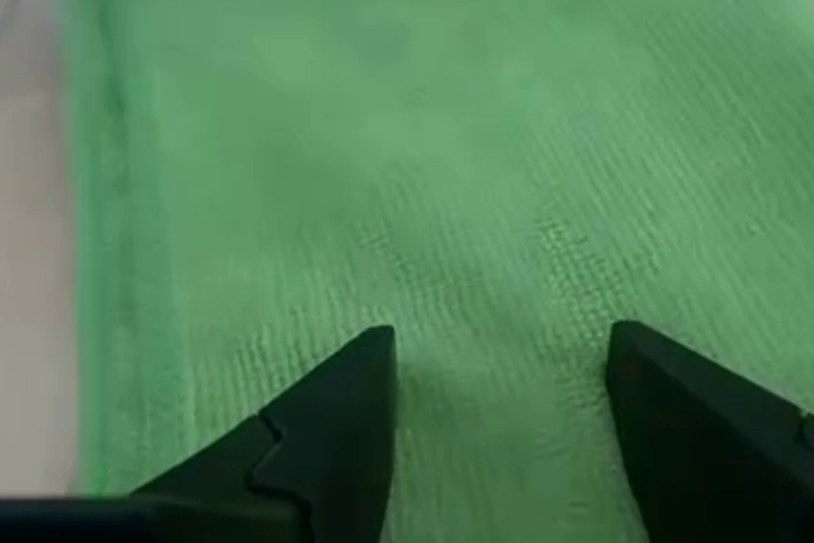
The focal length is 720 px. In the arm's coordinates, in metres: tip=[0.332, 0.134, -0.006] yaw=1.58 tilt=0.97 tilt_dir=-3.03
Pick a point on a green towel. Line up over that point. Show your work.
Green towel: at (485, 113)
Where the gripper would land: (502, 358)
Gap right in the image ~ -0.001 m
Gap up in the image ~ 0.051 m
Image right, in the arm's axes = (cos(yaw), sin(yaw)) = (cos(1.58), sin(1.58)) = (-0.009, 1.000)
Image up, in the arm's axes = (-sin(yaw), cos(yaw)) = (-1.000, -0.009)
Move = gap right * image right + gap up * image up = -0.001 * (-0.009, 1.000) + 0.051 * (-1.000, -0.009) = (-0.051, -0.001) m
Goal = tip + move = (0.332, 0.134) + (-0.051, -0.001) = (0.281, 0.133) m
Distance to move = sqrt((-0.051)**2 + (-0.001)**2) = 0.051 m
Lined up before the move (within 0.02 m)? 0.051 >= 0.02, so no
